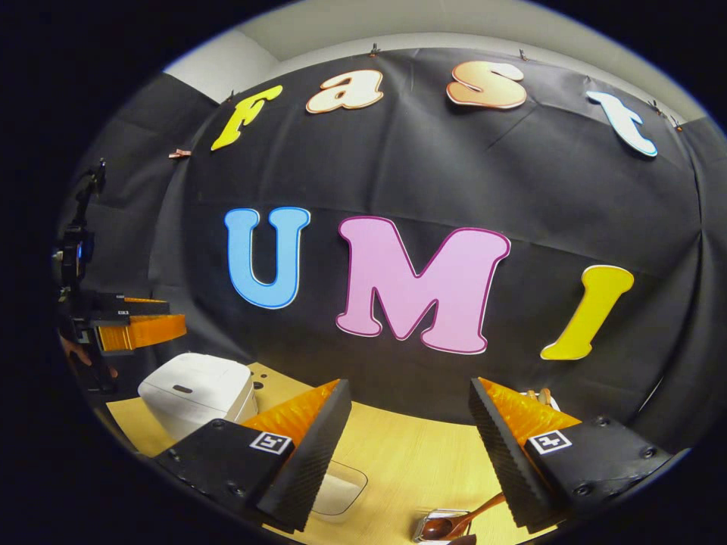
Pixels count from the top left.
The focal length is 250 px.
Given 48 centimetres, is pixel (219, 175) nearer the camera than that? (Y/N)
N
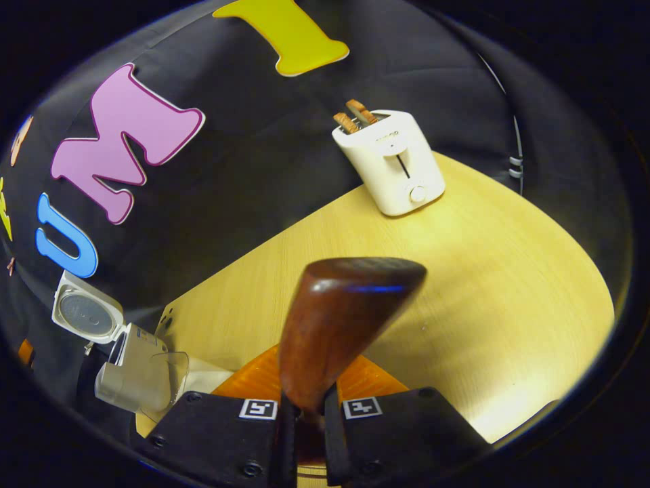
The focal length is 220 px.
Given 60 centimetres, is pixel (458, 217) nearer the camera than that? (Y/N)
Y
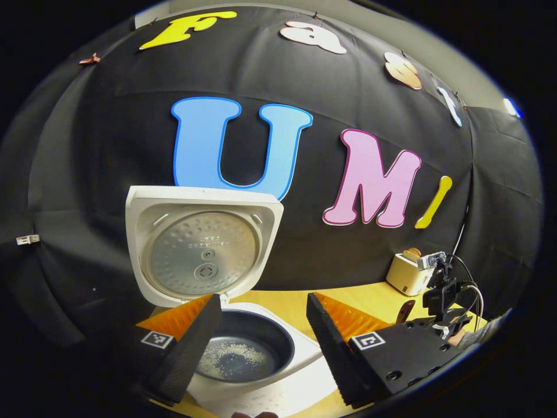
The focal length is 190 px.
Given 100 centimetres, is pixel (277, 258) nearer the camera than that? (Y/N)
Y
